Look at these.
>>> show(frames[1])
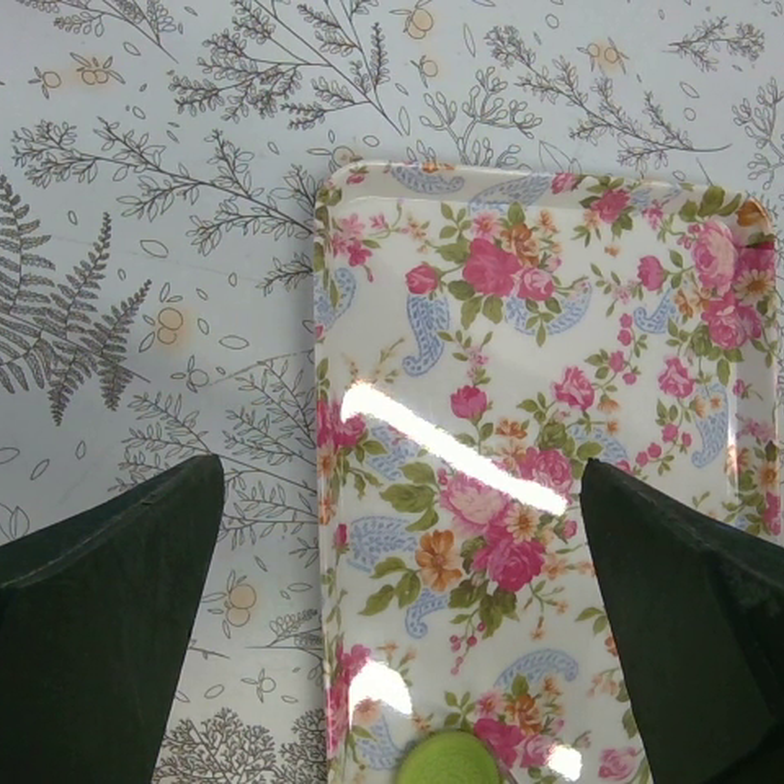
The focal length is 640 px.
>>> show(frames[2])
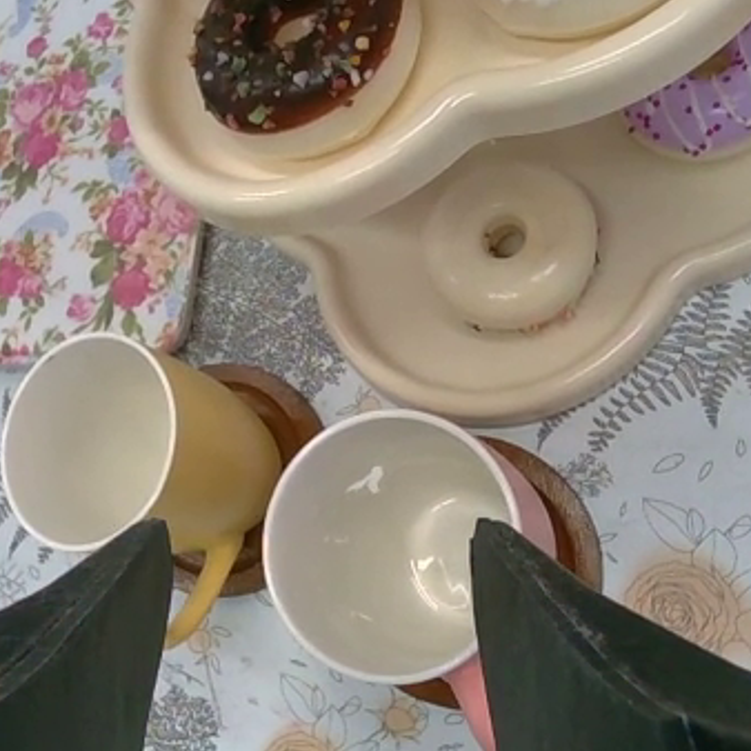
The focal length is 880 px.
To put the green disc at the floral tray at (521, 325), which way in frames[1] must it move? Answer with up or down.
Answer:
up
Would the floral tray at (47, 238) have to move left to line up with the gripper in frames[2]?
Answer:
no
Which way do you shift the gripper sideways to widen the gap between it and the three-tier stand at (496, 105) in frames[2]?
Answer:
left
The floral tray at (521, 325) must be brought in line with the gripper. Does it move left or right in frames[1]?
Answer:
left
